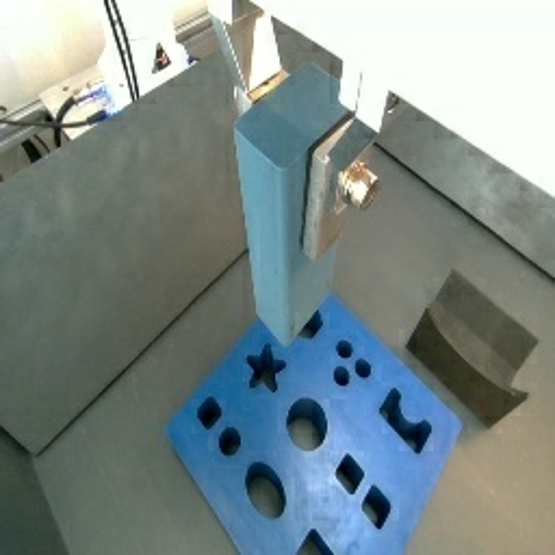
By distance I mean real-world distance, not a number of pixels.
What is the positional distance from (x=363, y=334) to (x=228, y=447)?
184 mm

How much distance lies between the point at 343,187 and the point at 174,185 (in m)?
0.37

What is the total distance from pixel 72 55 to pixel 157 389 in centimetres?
62.9

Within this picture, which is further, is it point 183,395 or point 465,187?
point 465,187

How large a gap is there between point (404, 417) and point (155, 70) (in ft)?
1.83

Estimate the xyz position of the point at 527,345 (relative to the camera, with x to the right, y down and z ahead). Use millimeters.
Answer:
(327, 63, 427)

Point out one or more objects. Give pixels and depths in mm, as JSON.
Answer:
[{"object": "large dark-blue board", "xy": [328, 445], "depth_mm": 349}]

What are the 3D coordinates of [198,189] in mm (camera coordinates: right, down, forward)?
(-100, -93, 468)

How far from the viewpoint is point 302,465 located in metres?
0.34

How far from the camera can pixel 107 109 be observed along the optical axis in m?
0.67

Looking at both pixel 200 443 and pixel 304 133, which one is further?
pixel 200 443

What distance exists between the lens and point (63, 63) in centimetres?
72.6

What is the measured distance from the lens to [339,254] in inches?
20.66

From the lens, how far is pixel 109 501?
367 mm

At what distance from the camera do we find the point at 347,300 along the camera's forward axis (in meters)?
0.49

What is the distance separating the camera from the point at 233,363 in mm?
388

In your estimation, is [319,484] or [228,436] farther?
[228,436]

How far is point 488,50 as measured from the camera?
62 mm
